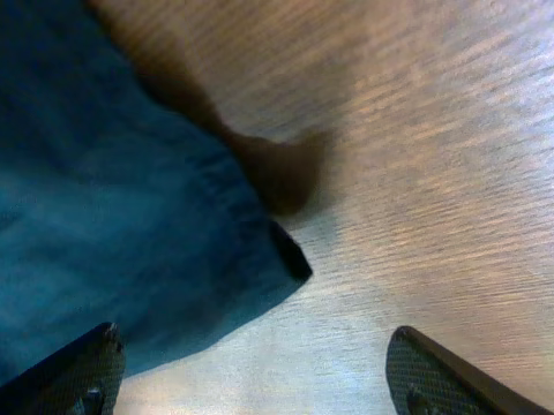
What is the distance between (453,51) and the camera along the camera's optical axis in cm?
7.8

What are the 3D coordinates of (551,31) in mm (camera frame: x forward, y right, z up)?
(72, 51, 33)

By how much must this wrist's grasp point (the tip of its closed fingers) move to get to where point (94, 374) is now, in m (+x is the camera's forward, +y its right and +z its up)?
(-0.019, -0.033, -0.001)

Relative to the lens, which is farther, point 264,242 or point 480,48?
point 264,242

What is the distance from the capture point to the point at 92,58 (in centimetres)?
9.3

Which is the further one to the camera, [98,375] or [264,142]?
[264,142]

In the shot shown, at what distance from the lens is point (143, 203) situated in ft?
0.38

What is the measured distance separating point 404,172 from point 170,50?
0.07 meters

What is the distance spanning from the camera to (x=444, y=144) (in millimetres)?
91

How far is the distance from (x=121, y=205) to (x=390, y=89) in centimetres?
8.7

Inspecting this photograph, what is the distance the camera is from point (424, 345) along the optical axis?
0.266 ft

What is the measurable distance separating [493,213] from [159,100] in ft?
0.31

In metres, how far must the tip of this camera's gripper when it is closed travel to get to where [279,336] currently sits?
0.07

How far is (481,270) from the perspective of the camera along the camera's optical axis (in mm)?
112

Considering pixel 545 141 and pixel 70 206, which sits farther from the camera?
pixel 70 206

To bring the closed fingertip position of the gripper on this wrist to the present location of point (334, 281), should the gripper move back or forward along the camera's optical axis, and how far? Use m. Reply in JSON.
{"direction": "forward", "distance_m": 0.037}

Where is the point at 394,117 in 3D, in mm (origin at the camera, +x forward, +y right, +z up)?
(89, 27, 21)

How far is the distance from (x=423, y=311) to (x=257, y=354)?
0.275 ft

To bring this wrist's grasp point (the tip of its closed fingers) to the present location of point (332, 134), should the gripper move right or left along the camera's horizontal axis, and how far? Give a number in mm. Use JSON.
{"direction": "right", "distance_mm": 20}

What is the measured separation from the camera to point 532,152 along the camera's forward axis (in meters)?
0.09

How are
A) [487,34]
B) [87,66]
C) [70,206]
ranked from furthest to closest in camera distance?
[70,206]
[87,66]
[487,34]

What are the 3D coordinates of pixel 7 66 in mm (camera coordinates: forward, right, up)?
(97, -73, 39)

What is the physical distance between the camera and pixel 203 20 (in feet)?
0.28

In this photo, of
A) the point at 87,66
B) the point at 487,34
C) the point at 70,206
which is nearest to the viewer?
the point at 487,34

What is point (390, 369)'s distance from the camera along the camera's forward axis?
98 millimetres

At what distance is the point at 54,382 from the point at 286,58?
80mm
